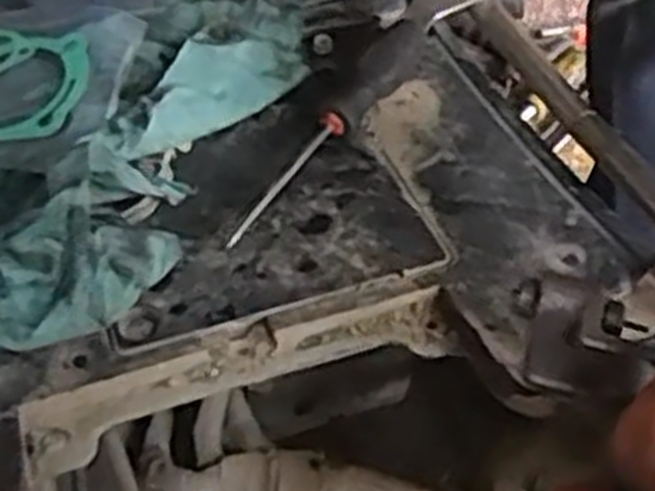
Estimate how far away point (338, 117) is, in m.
0.539
